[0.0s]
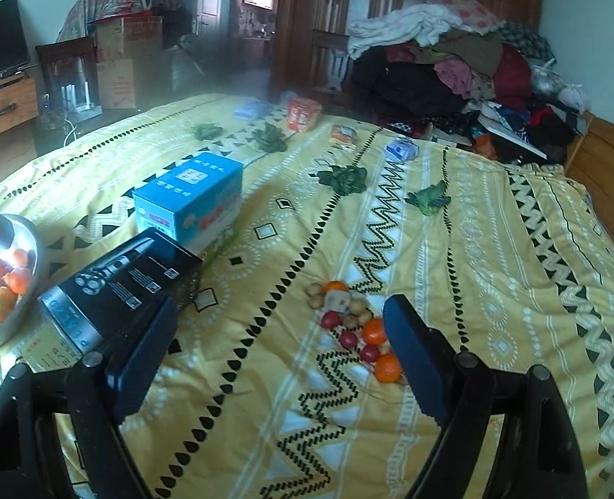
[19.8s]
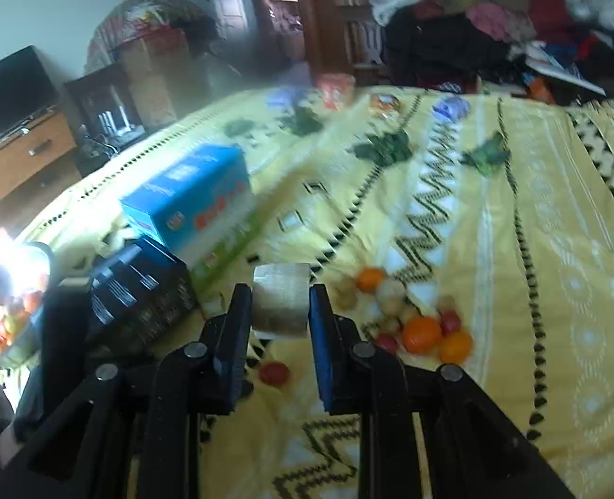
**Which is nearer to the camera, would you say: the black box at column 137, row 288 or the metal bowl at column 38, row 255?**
the black box

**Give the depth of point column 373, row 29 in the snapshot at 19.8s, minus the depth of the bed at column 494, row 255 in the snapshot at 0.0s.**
79.2 cm

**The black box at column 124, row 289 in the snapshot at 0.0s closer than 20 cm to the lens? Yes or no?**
no

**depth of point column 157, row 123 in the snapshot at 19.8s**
about 150.4 cm

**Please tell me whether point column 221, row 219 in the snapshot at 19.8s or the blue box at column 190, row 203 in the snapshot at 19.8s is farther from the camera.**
point column 221, row 219 in the snapshot at 19.8s

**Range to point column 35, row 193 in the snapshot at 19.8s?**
about 86.5 cm

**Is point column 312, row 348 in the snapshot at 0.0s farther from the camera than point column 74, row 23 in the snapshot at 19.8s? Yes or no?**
no

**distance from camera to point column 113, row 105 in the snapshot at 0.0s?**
about 130.1 cm

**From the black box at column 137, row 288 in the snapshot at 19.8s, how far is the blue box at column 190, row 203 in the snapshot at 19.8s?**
about 12.0 cm

